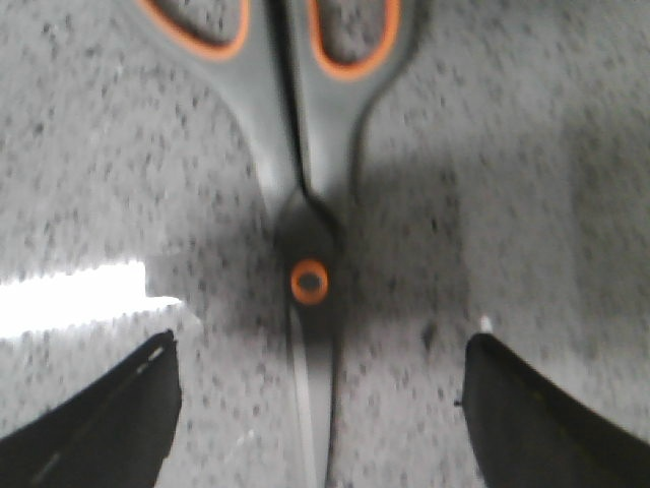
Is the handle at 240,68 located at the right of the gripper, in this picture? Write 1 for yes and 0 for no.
0

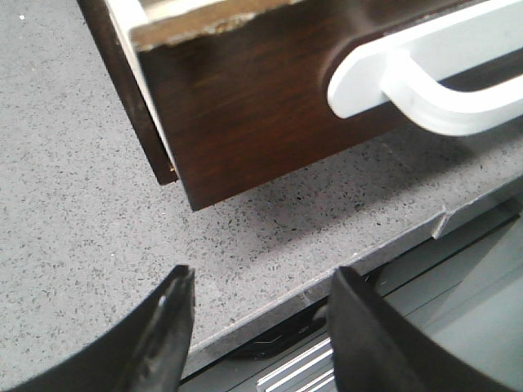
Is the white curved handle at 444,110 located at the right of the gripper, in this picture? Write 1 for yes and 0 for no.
1

